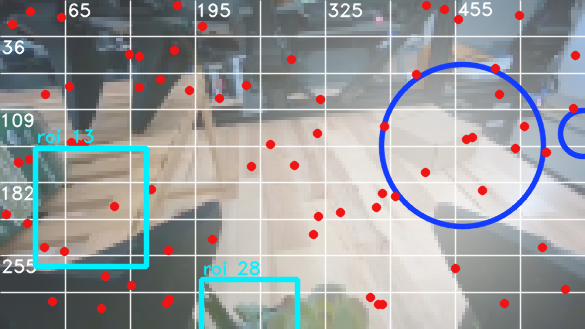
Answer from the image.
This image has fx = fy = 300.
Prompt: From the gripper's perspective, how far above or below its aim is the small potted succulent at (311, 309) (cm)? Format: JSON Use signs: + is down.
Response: {"down_cm": 10.0}

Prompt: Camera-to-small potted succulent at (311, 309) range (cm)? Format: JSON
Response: {"estimate_cm": 19.6}

